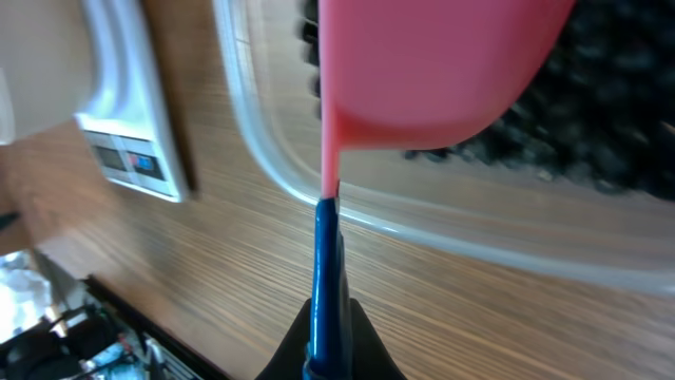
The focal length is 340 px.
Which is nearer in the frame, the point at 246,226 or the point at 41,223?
the point at 246,226

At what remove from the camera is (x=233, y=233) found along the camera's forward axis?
303mm

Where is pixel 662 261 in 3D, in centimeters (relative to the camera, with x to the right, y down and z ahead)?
(12.6, 2.8, 13.0)

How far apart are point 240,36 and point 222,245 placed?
23.9cm

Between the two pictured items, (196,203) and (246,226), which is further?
(196,203)

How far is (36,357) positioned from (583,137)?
0.675m

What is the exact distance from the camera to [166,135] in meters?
0.285

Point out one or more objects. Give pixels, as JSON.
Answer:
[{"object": "clear tub", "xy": [423, 224]}, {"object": "pink scoop", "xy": [432, 63]}]

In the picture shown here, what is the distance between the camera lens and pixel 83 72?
243 mm

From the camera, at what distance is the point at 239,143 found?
252 mm

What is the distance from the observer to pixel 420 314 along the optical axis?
0.211 m

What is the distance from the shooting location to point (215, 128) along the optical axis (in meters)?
0.263

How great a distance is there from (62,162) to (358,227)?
0.527m

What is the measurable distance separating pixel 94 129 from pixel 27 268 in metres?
1.952

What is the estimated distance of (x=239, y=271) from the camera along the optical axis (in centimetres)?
32.1

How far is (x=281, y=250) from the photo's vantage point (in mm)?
271

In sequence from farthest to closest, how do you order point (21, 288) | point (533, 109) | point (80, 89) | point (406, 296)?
1. point (21, 288)
2. point (80, 89)
3. point (406, 296)
4. point (533, 109)

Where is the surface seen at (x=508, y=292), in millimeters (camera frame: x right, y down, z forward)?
(88, 52, 172)
